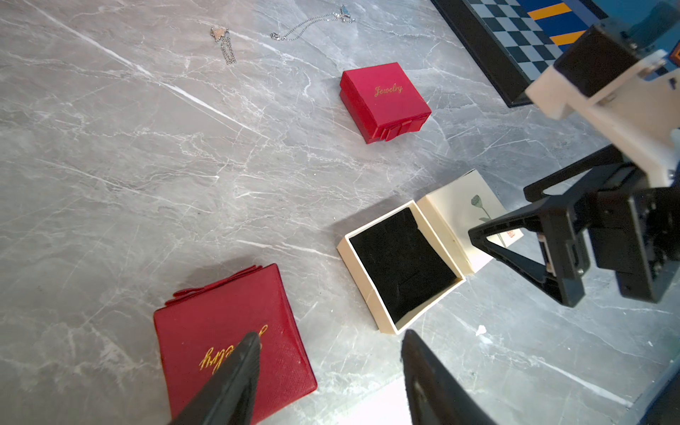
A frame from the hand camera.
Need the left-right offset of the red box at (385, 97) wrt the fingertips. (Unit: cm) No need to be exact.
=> right 6 cm
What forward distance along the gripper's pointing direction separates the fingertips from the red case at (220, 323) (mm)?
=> 51 mm
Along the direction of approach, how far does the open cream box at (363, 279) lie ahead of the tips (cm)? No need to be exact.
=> 10 cm
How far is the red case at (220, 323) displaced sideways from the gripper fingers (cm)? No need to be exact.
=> left 8 cm
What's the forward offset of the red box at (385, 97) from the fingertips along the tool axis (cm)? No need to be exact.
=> 25 cm
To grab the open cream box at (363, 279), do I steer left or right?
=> right
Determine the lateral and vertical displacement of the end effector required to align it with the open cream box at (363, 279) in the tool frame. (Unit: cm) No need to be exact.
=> right 3 cm / down 6 cm
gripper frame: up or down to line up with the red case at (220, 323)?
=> down
